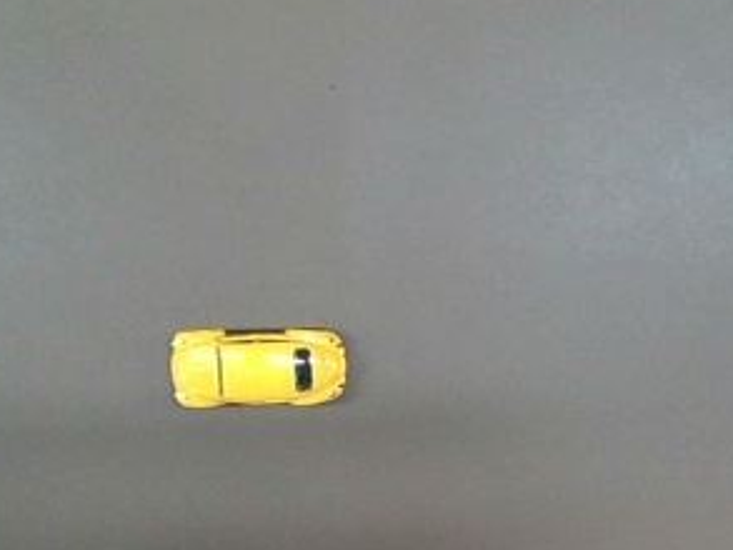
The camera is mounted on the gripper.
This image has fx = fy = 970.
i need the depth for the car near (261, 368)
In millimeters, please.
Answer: approximately 583 millimeters
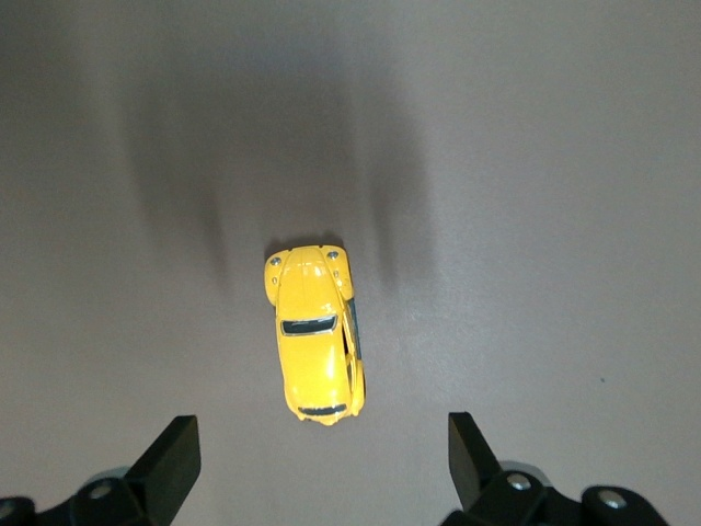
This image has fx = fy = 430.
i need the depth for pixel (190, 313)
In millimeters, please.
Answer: approximately 245 millimeters
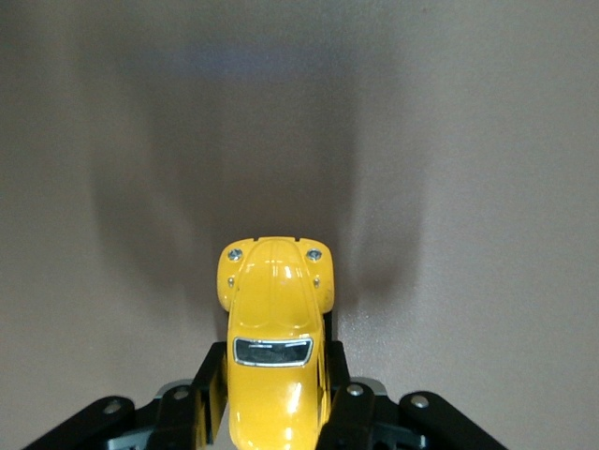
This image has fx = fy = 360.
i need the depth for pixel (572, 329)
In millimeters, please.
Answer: approximately 162 millimeters
